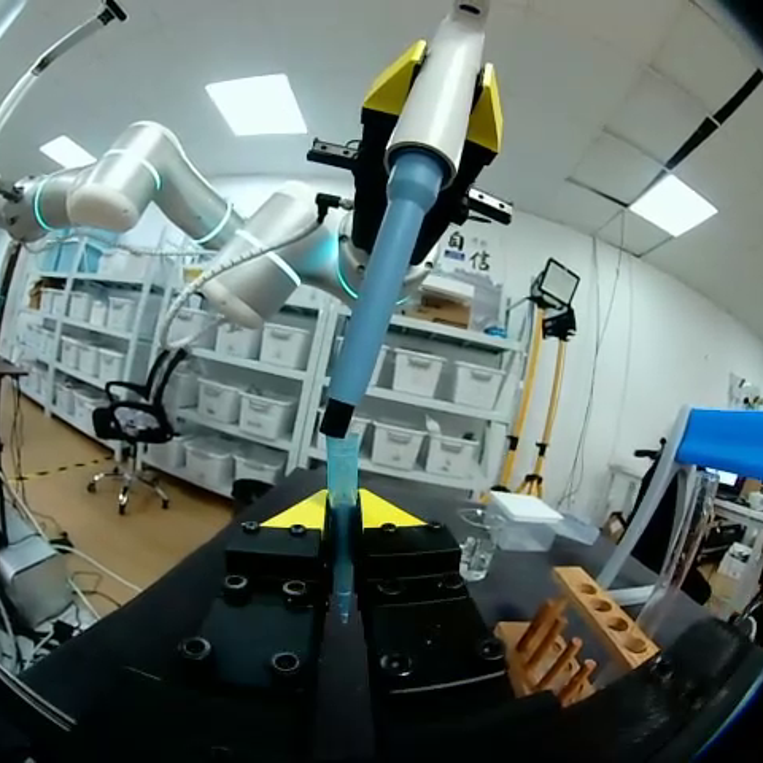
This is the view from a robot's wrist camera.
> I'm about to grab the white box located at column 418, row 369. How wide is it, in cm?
Just about 26 centimetres.
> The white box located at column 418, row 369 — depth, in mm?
Looks like 1827 millimetres.
